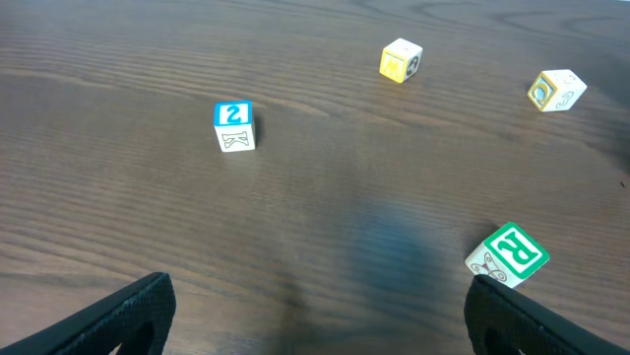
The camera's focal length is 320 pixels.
(1) Tell me how far into the scene the block at (508, 256) sits, measured from the camera. Measure in centimeters. No need to be exact.
Solution: 19 cm or so.
(2) For alignment with the block at (508, 256), what lateral step should the arm take? Measure in centimeters. No need to be exact.
Solution: About 12 cm right, I think.
